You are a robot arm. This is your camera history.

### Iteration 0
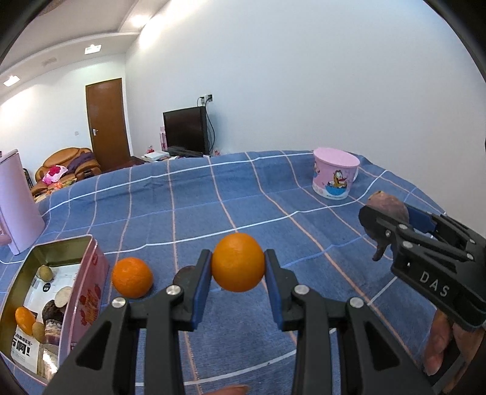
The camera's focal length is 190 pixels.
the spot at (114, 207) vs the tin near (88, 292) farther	the spot at (114, 207)
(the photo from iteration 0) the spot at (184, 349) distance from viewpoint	0.120 m

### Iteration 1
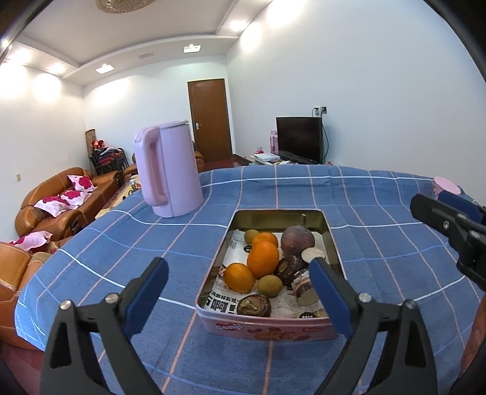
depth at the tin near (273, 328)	0.135 m
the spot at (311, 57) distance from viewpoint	1.281 m
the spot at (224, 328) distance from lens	0.149 m
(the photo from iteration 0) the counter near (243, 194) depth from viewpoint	0.360 m
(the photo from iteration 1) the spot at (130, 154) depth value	3.587 m
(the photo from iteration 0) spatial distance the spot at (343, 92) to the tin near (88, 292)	1.171 m
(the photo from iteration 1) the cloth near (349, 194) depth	0.399 m
